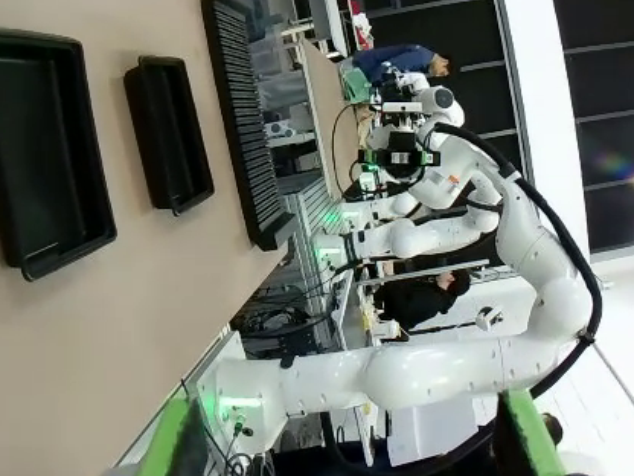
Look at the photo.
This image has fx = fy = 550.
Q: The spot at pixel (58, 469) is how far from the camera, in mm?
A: Roughly 383 mm
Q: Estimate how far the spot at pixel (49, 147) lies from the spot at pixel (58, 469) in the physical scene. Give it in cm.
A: Roughly 27.2 cm
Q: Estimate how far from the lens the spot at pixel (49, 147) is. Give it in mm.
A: Roughly 444 mm
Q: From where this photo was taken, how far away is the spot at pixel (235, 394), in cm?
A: Roughly 99.1 cm
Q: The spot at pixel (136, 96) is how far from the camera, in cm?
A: Roughly 59.7 cm
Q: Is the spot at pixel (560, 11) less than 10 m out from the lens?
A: Yes
